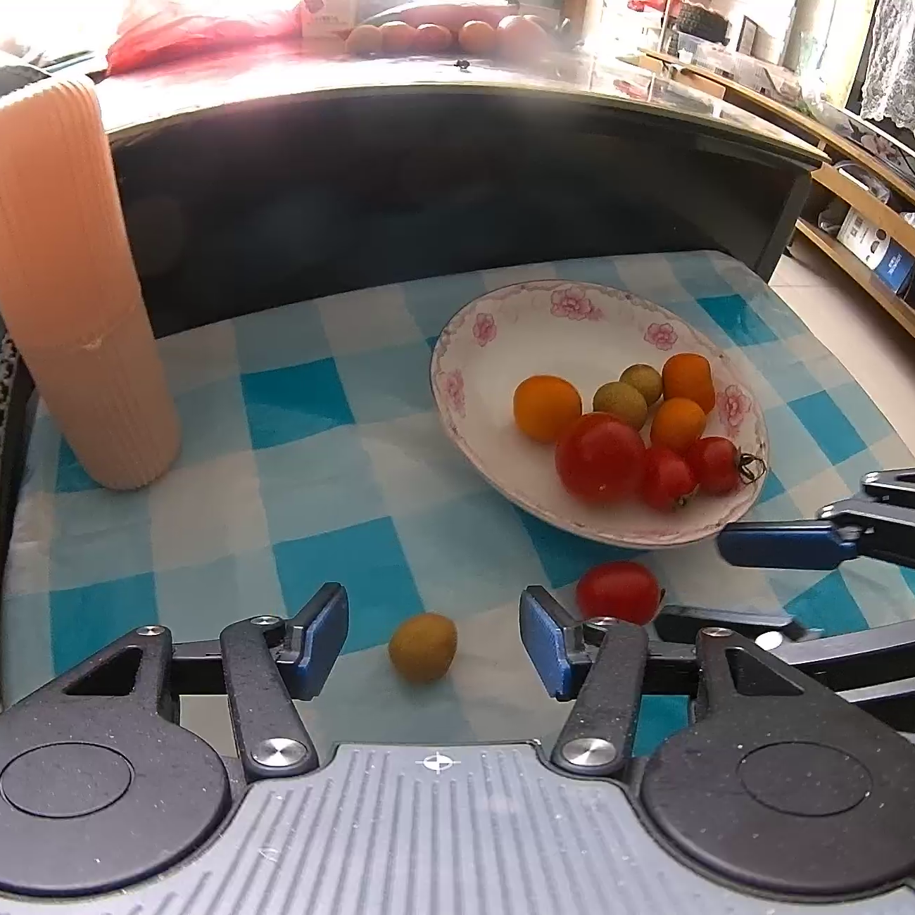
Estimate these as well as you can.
60 mm wide hole, the small brown-green round fruit located at <424, 643> pass or not
Format: JSON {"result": true}
